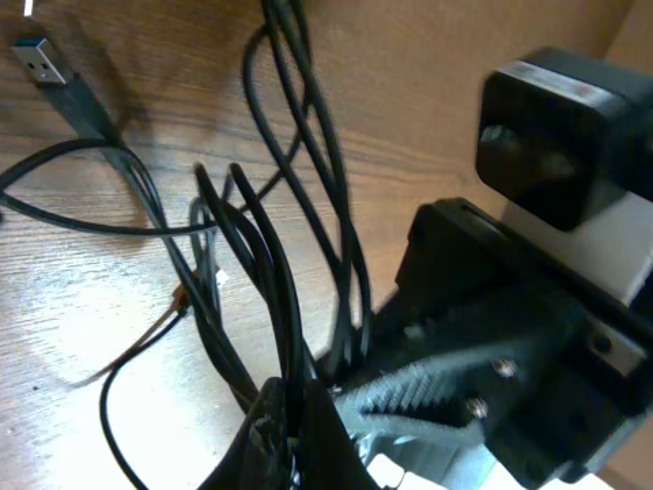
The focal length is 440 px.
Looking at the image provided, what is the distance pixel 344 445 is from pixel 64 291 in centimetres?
15.6

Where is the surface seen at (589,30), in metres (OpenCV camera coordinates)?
(0.350, -0.286, 0.601)

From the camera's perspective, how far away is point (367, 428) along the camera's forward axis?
0.444 feet

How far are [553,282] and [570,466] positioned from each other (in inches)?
2.46

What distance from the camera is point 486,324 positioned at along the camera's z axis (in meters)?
0.14

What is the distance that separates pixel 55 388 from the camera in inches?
7.63

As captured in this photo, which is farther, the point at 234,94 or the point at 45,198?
the point at 234,94

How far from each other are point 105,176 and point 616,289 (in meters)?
0.19

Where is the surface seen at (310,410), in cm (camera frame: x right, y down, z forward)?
(-0.3, 2.9, 7.6)

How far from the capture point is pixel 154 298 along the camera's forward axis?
0.709ft

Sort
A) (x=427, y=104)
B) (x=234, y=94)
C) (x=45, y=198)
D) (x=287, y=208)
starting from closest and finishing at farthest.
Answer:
(x=45, y=198)
(x=234, y=94)
(x=287, y=208)
(x=427, y=104)

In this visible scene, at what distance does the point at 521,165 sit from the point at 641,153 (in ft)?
0.10

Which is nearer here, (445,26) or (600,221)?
(600,221)

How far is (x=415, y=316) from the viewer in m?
0.14

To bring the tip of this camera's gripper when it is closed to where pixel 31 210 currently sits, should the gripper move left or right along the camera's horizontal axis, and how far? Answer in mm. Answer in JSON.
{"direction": "left", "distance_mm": 97}

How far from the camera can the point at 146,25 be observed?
15.2cm

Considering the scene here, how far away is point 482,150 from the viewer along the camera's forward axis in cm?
15.2

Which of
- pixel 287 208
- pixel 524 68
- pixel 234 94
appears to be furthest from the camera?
pixel 287 208

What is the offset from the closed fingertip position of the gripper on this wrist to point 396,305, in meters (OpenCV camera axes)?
(0.029, -0.014, 0.053)

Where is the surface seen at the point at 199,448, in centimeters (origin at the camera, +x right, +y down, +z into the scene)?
(-9.5, 15.1, 32.2)

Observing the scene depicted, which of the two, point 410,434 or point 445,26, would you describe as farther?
point 445,26

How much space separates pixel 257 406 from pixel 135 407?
202mm

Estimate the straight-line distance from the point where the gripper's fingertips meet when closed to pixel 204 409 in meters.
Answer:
0.23

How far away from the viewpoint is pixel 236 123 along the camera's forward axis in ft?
0.67

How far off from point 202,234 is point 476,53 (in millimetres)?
287

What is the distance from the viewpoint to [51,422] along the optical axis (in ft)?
0.66

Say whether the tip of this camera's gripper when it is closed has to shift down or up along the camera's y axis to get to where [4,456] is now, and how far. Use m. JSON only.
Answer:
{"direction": "down", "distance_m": 0.061}
